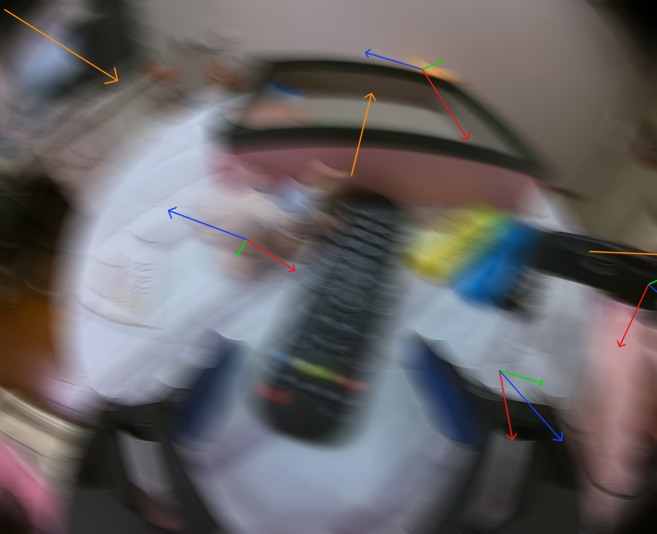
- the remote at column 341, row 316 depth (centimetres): 11.6
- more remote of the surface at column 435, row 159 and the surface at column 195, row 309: surface at column 435, row 159
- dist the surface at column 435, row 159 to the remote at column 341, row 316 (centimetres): 12.0
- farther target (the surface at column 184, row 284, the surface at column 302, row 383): surface at column 184, row 284
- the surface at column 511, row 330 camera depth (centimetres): 12.6
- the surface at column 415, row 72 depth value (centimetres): 26.3
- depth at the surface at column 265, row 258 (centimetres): 14.1
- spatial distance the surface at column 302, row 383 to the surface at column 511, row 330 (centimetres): 13.3
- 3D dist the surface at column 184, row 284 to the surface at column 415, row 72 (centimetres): 38.4
